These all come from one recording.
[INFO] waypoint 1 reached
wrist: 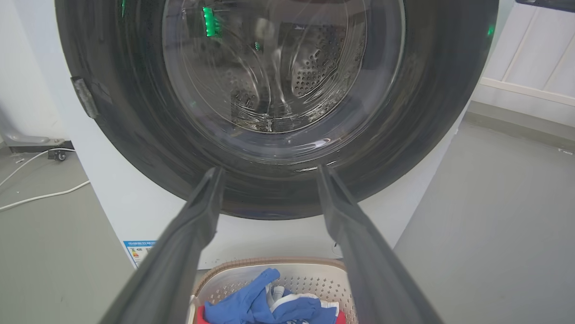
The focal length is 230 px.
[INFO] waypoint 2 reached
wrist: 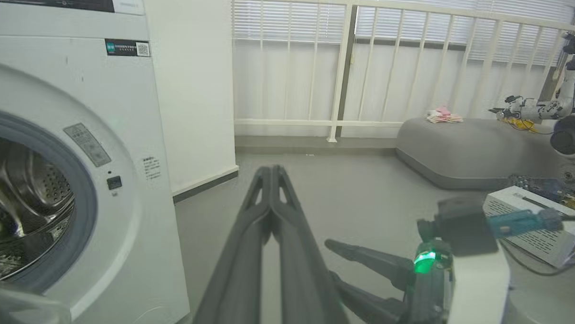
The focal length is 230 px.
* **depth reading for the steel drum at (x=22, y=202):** 59 cm
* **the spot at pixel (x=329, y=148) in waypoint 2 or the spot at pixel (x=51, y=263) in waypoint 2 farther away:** the spot at pixel (x=329, y=148) in waypoint 2
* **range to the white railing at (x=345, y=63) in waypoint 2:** 176 cm
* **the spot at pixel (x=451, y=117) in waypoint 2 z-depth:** 144 cm
